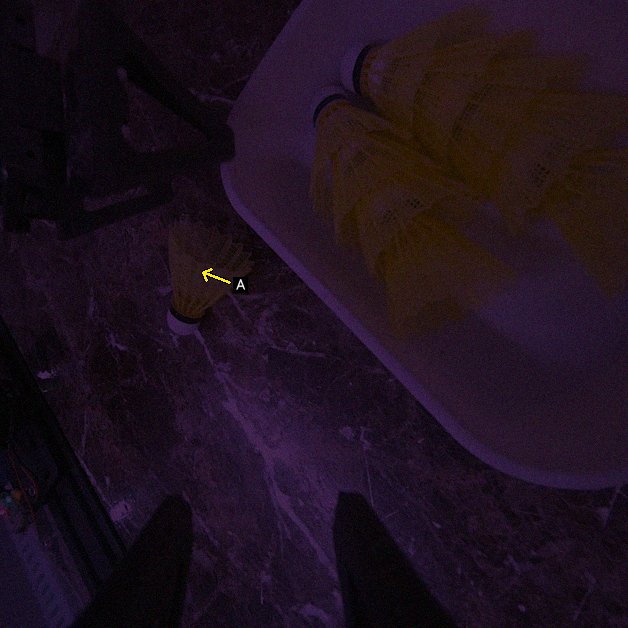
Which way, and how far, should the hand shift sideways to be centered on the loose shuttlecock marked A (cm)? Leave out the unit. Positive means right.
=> -4.8
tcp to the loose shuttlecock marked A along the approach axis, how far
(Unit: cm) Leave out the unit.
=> 19.0
